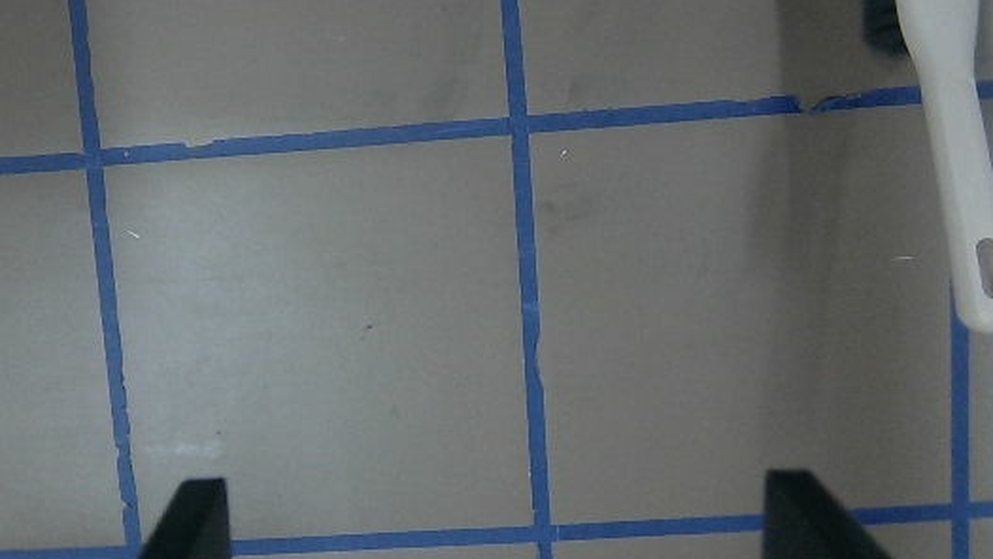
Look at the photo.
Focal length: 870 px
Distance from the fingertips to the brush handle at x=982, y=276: 34.2 cm.
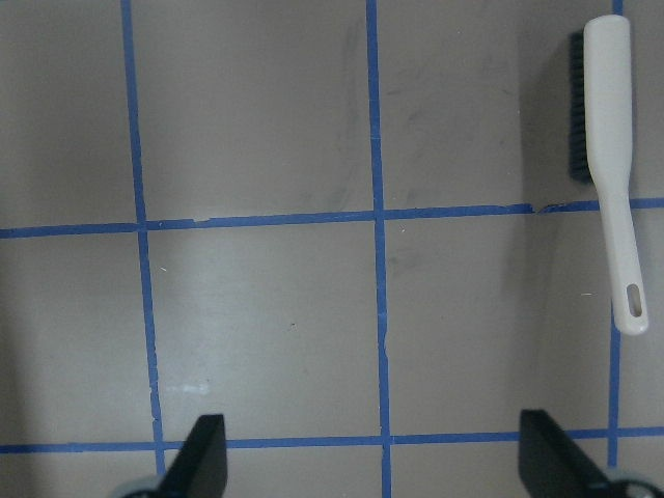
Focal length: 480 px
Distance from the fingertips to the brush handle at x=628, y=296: 34.2 cm.
